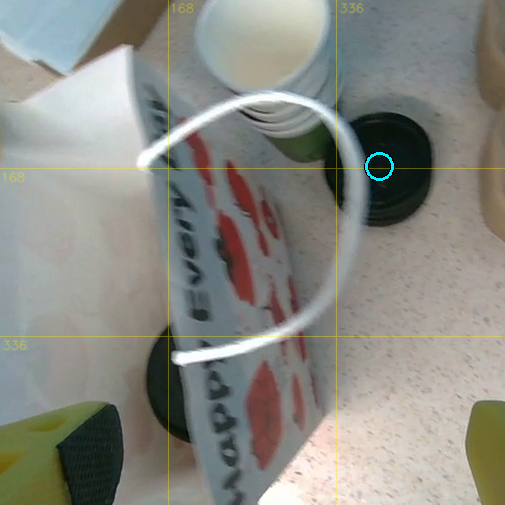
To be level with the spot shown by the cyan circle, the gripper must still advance 320 millimetres.
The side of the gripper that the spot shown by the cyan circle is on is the right.
